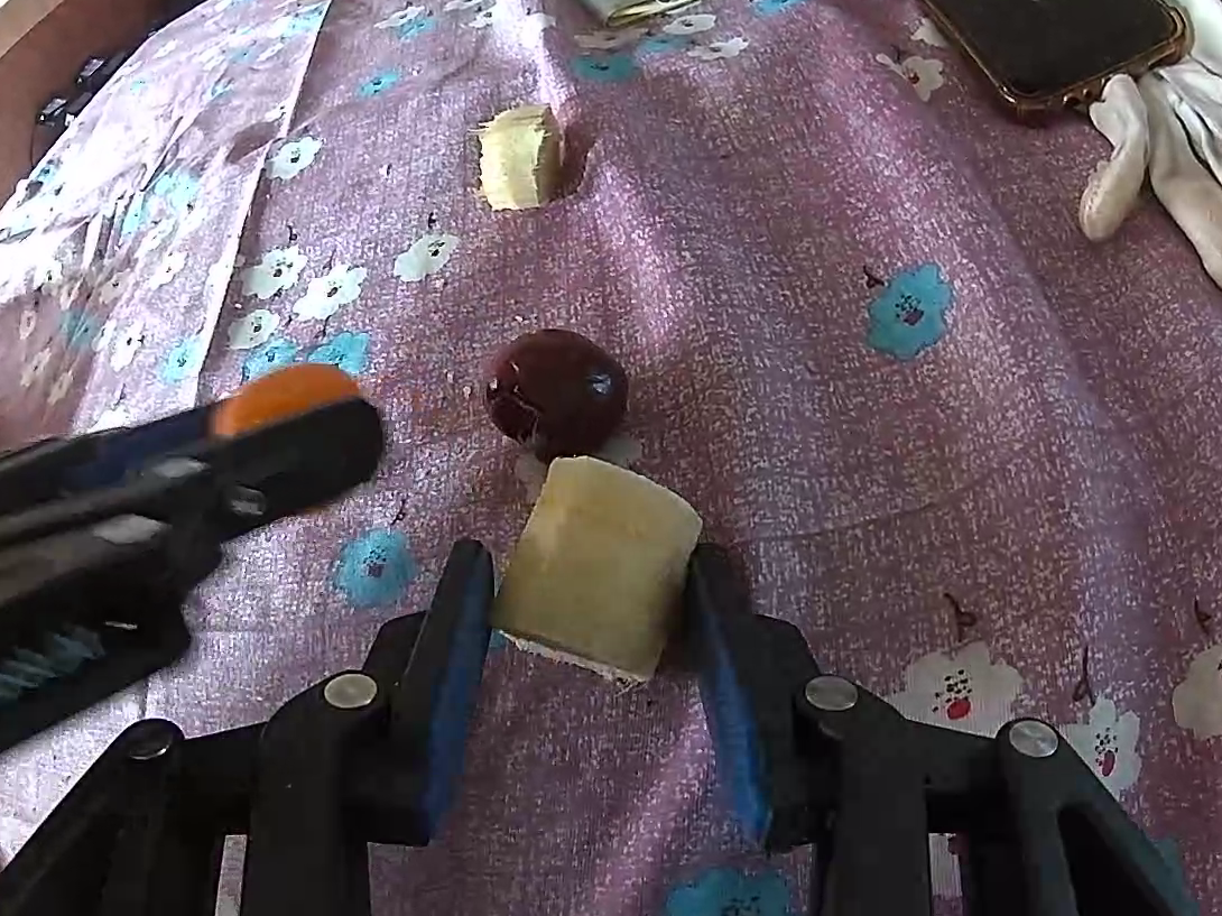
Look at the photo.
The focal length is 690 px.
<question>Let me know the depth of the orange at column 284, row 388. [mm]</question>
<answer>126 millimetres</answer>
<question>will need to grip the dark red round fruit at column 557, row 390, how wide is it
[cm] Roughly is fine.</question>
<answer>3 centimetres</answer>
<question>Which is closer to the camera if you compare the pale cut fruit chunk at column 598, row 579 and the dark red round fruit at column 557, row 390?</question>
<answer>the pale cut fruit chunk</answer>
